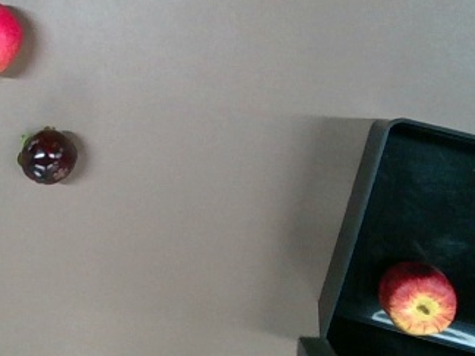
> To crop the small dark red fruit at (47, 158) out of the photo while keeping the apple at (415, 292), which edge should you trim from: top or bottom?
Top.
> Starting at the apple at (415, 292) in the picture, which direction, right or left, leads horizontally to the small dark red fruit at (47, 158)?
Left.
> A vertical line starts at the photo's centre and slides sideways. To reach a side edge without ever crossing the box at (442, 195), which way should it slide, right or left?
Left.
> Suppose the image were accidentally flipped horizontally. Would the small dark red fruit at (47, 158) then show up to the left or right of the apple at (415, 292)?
Right.
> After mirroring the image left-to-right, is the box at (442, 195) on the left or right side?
Left.
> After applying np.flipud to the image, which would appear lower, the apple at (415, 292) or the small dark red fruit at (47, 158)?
The small dark red fruit.
